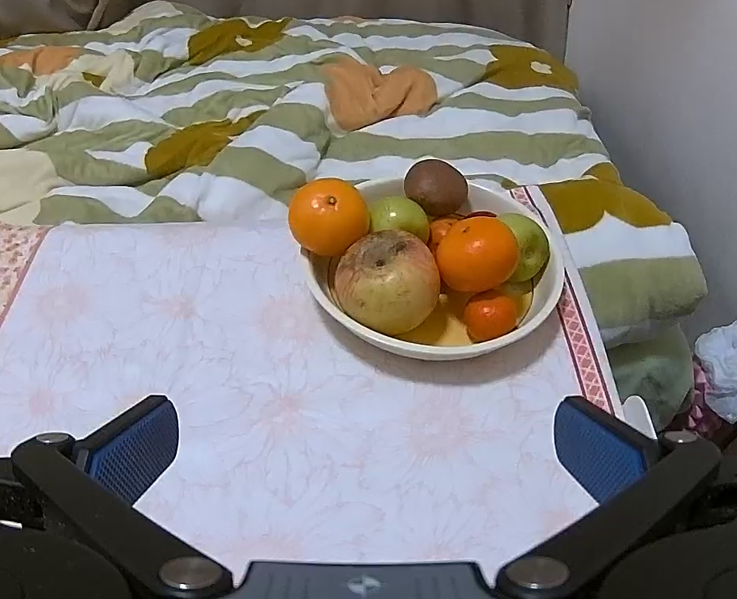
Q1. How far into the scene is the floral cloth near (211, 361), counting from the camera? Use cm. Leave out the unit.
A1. 41.0

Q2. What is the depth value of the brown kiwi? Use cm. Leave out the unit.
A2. 46.6

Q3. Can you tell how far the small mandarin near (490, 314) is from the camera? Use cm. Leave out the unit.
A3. 40.4

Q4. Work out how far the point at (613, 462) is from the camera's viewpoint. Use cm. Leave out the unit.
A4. 10.6

